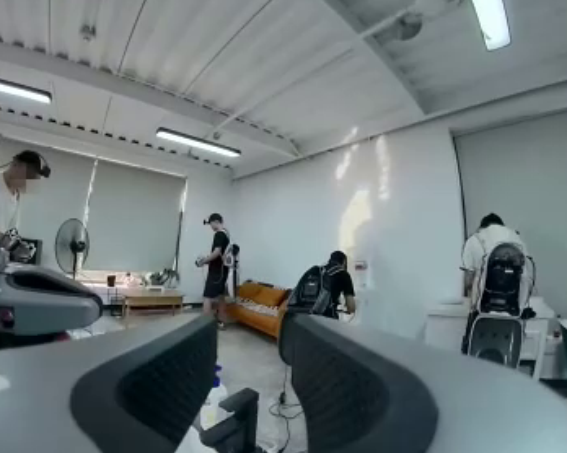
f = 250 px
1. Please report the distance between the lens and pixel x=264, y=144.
310.7 centimeters
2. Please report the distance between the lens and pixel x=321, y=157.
343.1 centimeters
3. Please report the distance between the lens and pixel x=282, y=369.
243.3 centimeters
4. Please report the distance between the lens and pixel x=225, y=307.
373.0 centimeters
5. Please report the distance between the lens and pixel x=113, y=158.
337.4 centimeters
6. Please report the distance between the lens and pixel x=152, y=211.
392.0 centimeters
